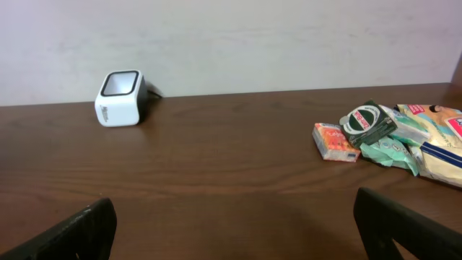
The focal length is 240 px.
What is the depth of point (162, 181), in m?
0.351
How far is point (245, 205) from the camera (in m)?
0.303
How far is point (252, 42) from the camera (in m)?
0.534
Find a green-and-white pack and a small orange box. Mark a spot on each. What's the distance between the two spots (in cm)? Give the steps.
Green-and-white pack: pixel (368, 125), depth ≈ 34.2 cm
Small orange box: pixel (333, 141), depth ≈ 36.3 cm
Difference in the image plane ≈ 4.9 cm
Depth difference = 36.3 - 34.2 = 2.1 cm
Straight-line distance = √(difference in the image plane² + depth difference²) = √(4.9² + 2.1²) = 5.3 cm
